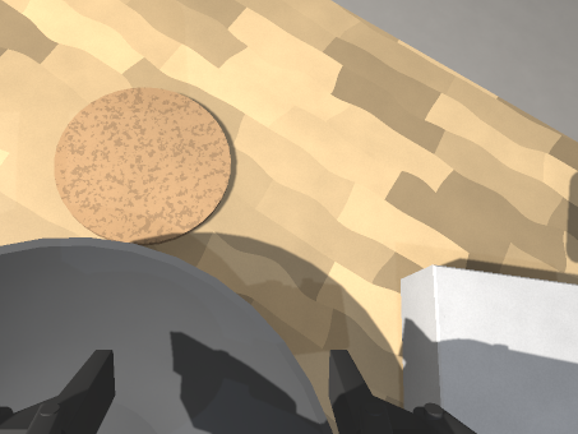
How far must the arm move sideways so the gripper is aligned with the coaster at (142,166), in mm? Left 44 mm
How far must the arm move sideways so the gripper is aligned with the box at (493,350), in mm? Right 107 mm
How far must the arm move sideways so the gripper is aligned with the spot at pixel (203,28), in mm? Left 18 mm
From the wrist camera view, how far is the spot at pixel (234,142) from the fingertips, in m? 0.123 m
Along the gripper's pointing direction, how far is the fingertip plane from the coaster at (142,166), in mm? 82 mm
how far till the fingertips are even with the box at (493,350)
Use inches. 1.2 in
